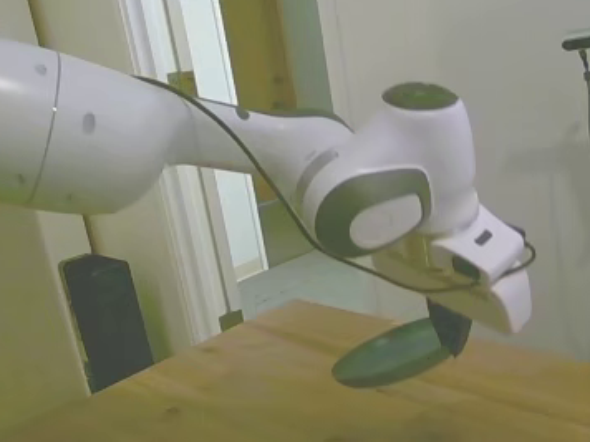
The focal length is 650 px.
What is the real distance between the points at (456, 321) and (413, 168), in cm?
23.7
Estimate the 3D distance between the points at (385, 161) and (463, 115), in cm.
8.4
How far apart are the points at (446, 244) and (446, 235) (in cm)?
0.8
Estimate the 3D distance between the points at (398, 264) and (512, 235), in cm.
15.0
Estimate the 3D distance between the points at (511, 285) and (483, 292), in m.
0.036
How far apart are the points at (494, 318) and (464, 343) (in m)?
0.124
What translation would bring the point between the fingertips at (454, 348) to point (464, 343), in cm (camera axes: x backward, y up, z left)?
0.8, 0.7, -1.1
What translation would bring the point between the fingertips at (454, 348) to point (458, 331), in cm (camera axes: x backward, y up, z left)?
4.6, 2.7, 0.1
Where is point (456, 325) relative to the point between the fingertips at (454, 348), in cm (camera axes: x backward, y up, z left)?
5.2, 3.6, 0.3
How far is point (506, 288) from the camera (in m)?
0.630
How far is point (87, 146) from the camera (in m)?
0.412
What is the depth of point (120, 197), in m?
0.447
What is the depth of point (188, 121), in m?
0.543
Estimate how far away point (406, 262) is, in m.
0.722
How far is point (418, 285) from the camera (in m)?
0.731
